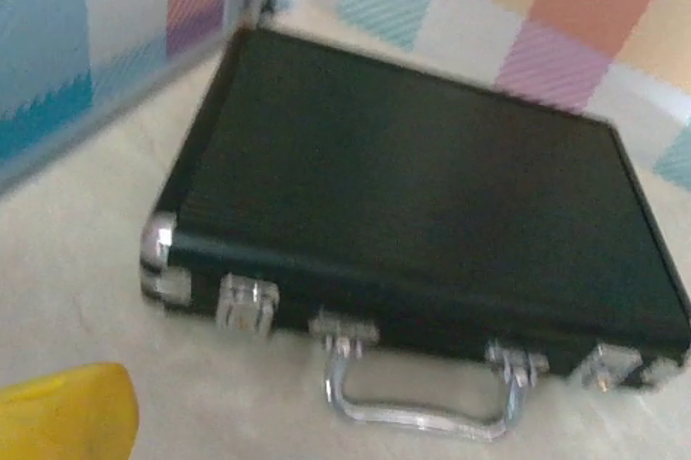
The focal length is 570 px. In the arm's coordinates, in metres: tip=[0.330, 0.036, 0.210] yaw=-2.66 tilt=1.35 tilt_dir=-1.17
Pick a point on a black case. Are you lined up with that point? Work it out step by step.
Black case: at (424, 219)
Where the gripper would land, going straight down: below the picture
Offset right in the picture: about 0.046 m
Offset up in the picture: about 0.173 m
Picture right, in the arm's axes = (cos(yaw), sin(yaw)) = (cos(-2.66), sin(-2.66)) = (-0.886, -0.463)
Picture up, in the arm's axes = (-sin(yaw), cos(yaw)) = (0.463, -0.886)
Move = offset right * picture right + offset up * picture up = 0.046 * (-0.886, -0.463) + 0.173 * (0.463, -0.886) = (0.039, -0.175) m
New position = tip + move = (0.330, 0.036) + (0.039, -0.175) = (0.369, -0.139) m
Length of the move = sqrt(0.039^2 + (-0.175)^2) = 0.179 m
Lined up (within 0.02 m)? 0.179 >= 0.02, so no
